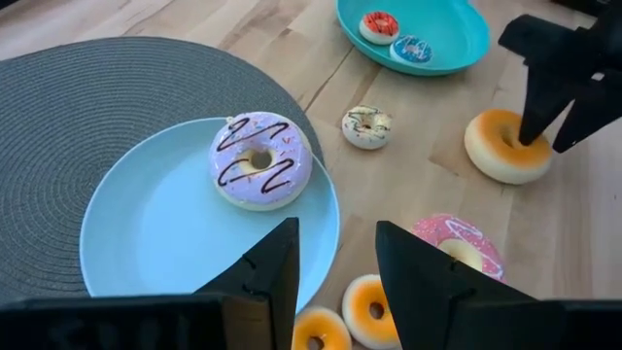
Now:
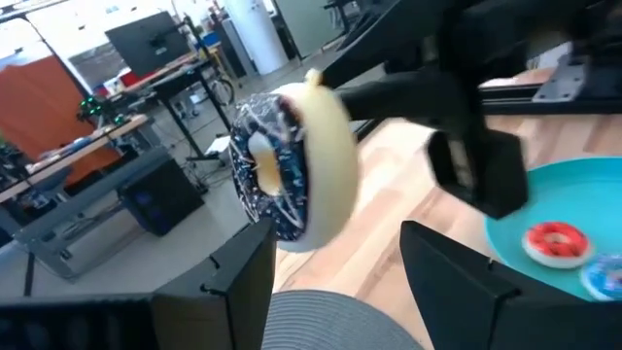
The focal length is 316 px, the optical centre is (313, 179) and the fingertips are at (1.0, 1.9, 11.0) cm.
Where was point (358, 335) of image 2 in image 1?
[220, 75]
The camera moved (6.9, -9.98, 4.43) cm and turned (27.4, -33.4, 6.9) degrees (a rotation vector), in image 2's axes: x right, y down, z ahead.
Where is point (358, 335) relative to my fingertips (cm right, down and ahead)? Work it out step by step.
In image 1: (220, 75)
Lens distortion: small
Without the rotation = (220, 75) rotated by (-27.4, 33.4, -6.9) degrees = (411, 234)
Shift in y = 234 - 335 = -101 px
Pixels from centre = 234 - 179 = 55 px
Depth = (focal length × move down - pixels from centre × move ahead) / shift = (316 × (-9.98) - 55 × 4.43) / (-101) = (-3153.68 - 243.65) / (-101) = -3397.33 / (-101) = 33.6 cm
Right of the camera = (x - centre x) × depth / focal length = (358 - 313) × 33.6 / 316 = 4.8 cm
Down from the camera = (y - centre y) × depth / focal length = (335 - 179) × 33.6 / 316 = 16.6 cm
From the fingertips = (right, down, depth) - fingertips = (4.8, 16.6, 33.6) - (1.0, 1.9, 11.0) = (3.8, 14.7, 22.6) cm
Between the fingers? no
